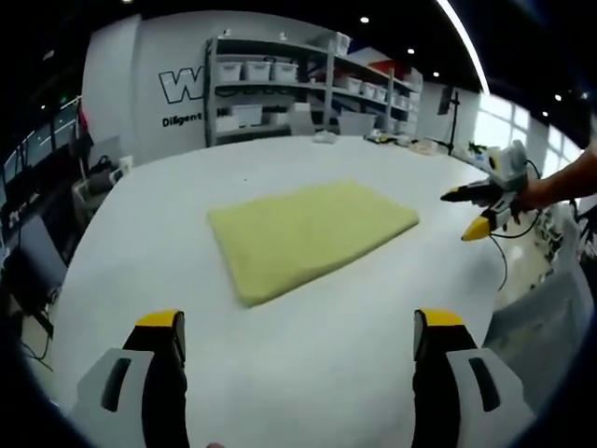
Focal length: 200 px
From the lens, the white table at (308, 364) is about 14.7 cm away.
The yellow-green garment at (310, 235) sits 30.7 cm from the camera.
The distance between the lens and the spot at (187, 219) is 33.5 cm.
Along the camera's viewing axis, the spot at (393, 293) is 21.7 cm out.
